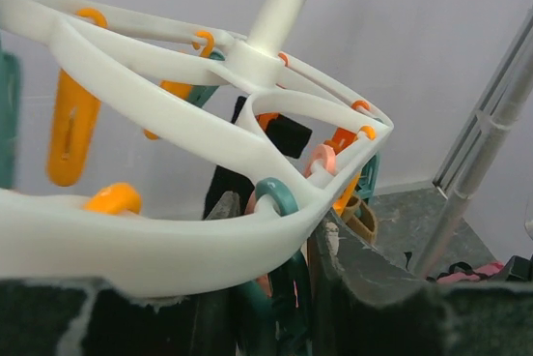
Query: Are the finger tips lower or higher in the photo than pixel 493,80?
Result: lower
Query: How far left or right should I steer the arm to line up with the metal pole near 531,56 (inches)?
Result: 8.2 to the right
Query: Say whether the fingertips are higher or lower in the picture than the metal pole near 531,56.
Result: lower
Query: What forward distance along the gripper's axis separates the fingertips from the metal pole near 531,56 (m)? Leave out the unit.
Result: 0.193
